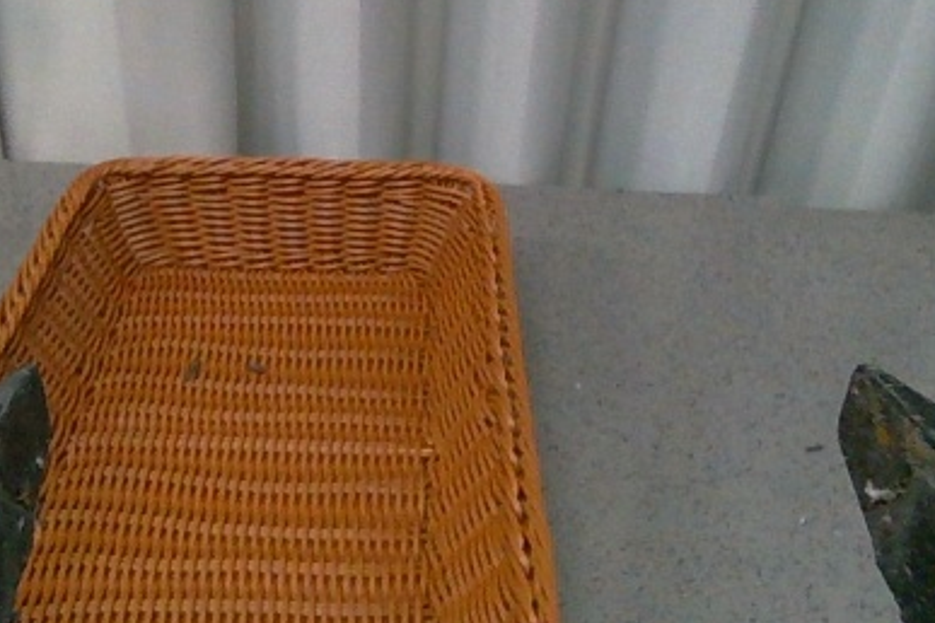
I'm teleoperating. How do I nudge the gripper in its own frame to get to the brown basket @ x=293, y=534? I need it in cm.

left 3.1, then down 26.6, then forward 19.9

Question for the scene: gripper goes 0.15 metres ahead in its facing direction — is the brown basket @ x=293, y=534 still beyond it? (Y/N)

Y

